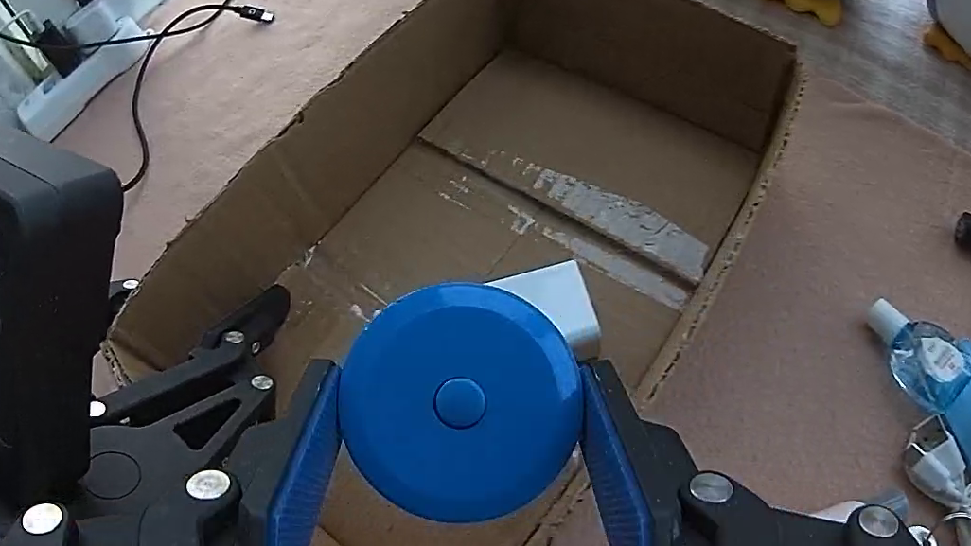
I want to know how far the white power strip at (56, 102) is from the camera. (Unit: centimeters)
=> 36.7 centimetres
